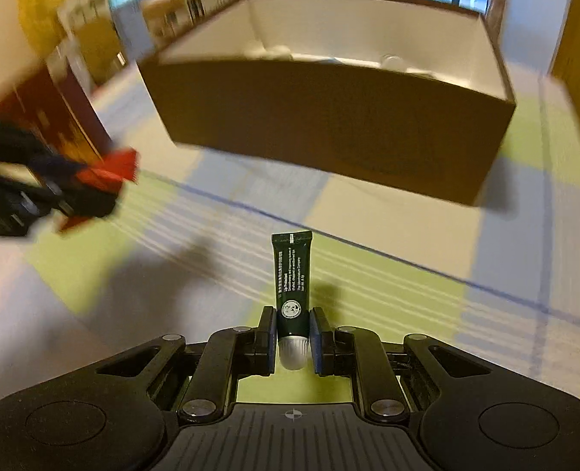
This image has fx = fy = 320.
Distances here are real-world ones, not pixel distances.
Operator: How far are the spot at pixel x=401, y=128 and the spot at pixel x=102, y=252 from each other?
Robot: Around 30.3 cm.
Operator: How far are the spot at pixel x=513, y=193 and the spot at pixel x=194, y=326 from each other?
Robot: Around 32.1 cm.
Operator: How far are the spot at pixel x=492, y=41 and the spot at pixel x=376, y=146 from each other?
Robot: Around 18.1 cm.
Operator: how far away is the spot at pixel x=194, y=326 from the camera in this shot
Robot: Around 23.6 cm.
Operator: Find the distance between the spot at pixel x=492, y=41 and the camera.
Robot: Around 23.0 cm.
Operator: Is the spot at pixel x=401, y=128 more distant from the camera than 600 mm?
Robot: No.
